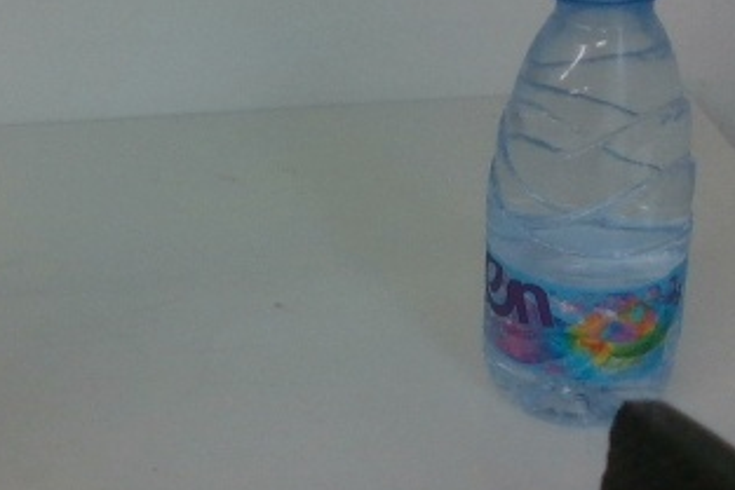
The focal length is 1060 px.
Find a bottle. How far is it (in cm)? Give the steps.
Location: (595, 172)
Edges: (492, 171), (693, 179)
Apparent span = sqrt((693 - 492)**2 + (179 - 171)**2) = 201 px
Actual span ~ 6.3 cm
Depth = focal length * actual span / apparent span = 1060 * 6.3 / 201 = 33.2 cm
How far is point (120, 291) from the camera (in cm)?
48.5
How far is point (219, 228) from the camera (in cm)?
53.2
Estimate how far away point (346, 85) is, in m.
0.647
